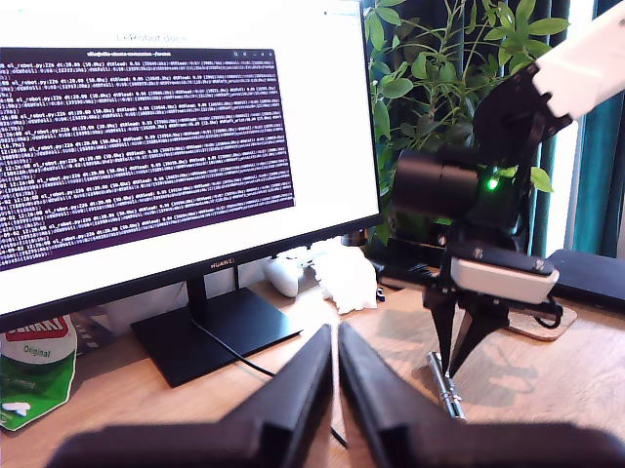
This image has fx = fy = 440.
**Depth-wise, which is further back, the spot at (295, 413) or the spot at (525, 352)?**
The spot at (525, 352).

**Depth-wise, which is further back, the metallic laser pointer near (446, 383) or the spot at (556, 63)?**
The metallic laser pointer near (446, 383).

**Depth-wise, which is further back, the spot at (142, 322) or the spot at (412, 109)?**
The spot at (412, 109).

**What distance separates the metallic laser pointer near (446, 383) from the spot at (412, 109)? In meters, please.**
0.539 m.

**the depth at the spot at (437, 105)? In meters, please.**
0.825 m.

